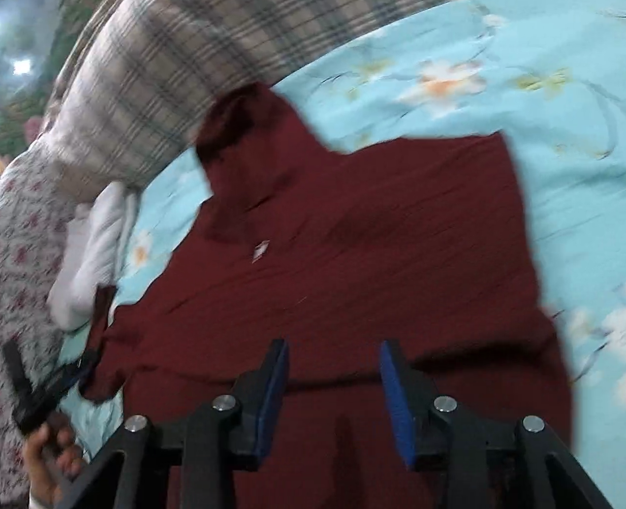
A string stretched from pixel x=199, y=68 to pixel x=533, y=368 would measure 57.4 cm.
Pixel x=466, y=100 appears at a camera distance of 24.4 cm.
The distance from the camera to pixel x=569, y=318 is 10.6 cm.
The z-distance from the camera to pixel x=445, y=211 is 18.1 cm.
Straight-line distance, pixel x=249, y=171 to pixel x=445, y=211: 27.8 cm.
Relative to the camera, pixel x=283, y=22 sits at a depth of 36.7 cm.
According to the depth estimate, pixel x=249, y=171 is 38.6 cm from the camera.
